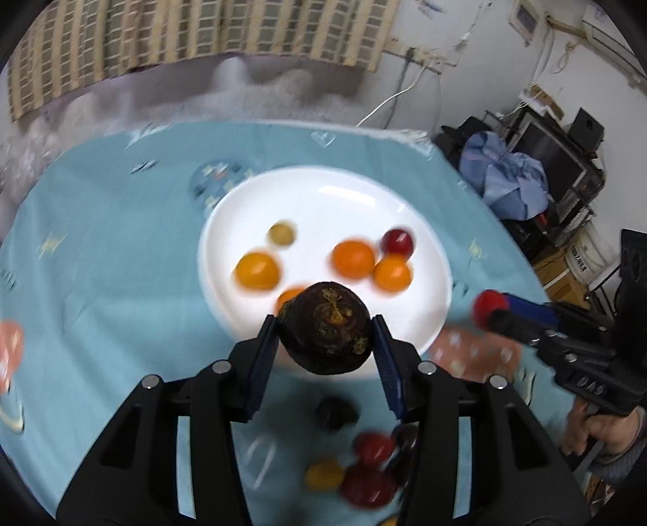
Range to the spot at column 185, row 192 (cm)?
~26.6 centimeters

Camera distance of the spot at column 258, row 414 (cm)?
~15.7 centimeters

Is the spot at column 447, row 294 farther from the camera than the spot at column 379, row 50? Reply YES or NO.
NO

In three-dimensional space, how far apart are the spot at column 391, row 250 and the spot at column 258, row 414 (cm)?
~20.3 centimeters

